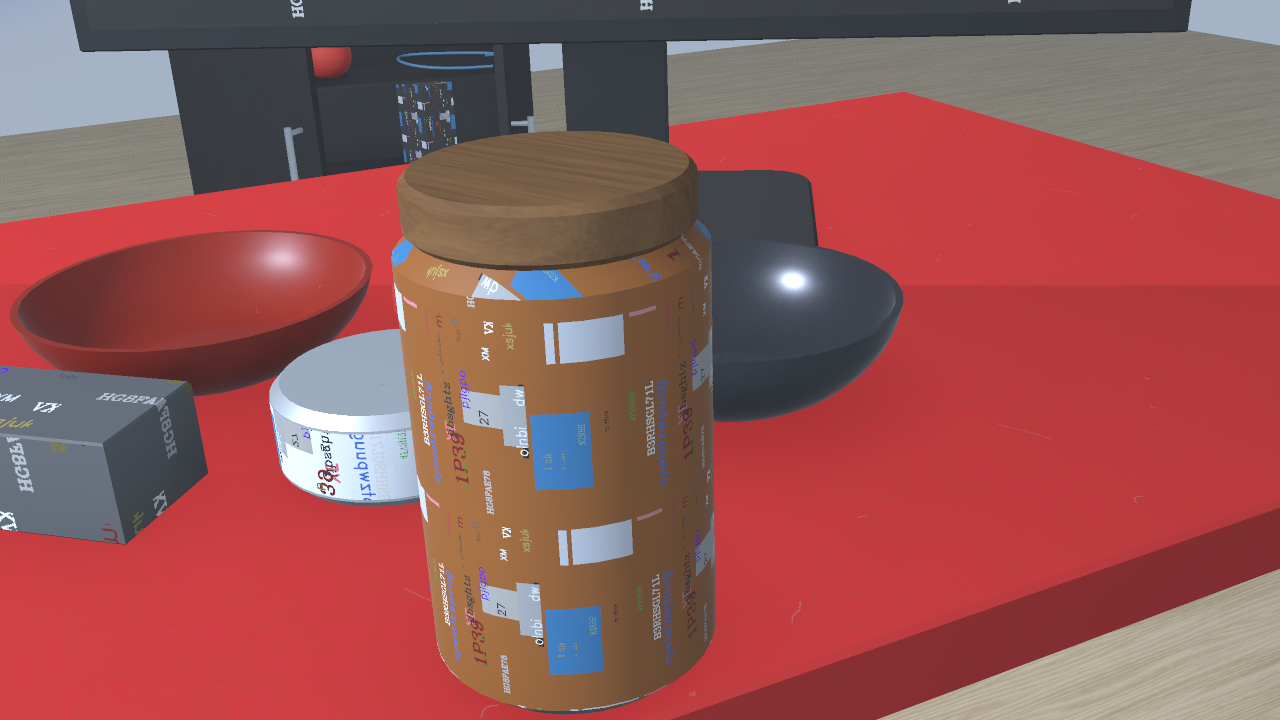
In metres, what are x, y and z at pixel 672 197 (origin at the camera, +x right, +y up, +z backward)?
(0.007, 0.037, -0.289)

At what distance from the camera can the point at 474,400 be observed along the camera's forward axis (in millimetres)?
293

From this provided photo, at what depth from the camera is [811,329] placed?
536 mm

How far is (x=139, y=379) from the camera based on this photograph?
448mm

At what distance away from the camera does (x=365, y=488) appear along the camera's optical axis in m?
0.428

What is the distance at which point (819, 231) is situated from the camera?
696 millimetres

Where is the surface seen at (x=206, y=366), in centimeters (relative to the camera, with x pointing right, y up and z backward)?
(-16.6, -0.2, -48.3)

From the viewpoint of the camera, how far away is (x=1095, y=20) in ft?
2.106

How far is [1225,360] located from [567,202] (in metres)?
0.358

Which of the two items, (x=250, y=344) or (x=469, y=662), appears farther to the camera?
(x=250, y=344)

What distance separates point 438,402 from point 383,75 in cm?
194.2

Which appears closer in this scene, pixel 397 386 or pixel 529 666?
pixel 529 666

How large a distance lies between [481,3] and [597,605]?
1.441 ft

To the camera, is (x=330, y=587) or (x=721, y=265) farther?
(x=721, y=265)

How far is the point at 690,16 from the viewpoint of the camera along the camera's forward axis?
65.9 cm

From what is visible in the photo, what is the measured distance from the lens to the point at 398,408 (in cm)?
42.6

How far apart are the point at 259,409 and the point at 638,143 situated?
9.98 inches
